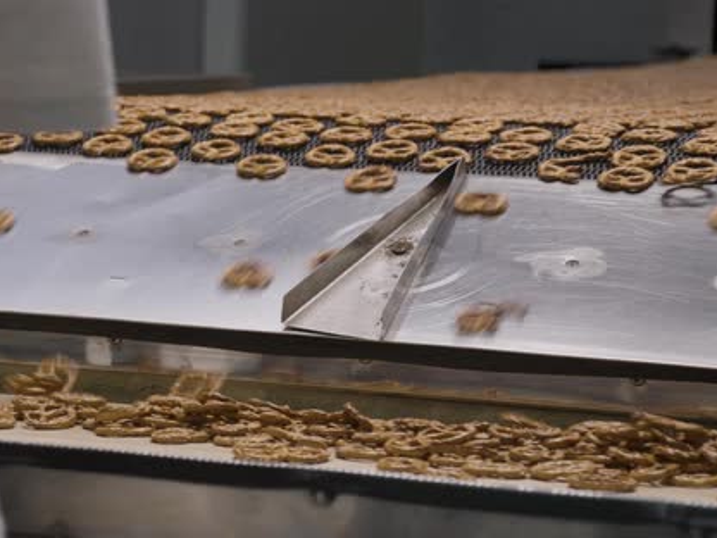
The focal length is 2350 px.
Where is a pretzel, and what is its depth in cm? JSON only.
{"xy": [673, 425], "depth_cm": 174.4}
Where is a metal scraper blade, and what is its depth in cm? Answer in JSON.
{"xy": [374, 266], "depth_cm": 198.3}
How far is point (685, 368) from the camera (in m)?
1.774
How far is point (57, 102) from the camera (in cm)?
106.8
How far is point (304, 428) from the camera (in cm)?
177.4
